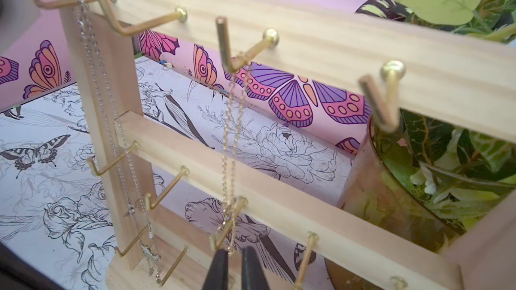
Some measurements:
So is the jewelry display stand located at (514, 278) left of the fingers, or right of them? Answer in JSON. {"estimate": "right"}
So is the hook located at (391, 68) left of the fingers, or right of them? Answer in JSON. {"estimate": "right"}
How much more must the gripper move forward for its fingers to be level with the hook located at (391, 68)? Give it in mm. Answer in JSON. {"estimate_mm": 12}
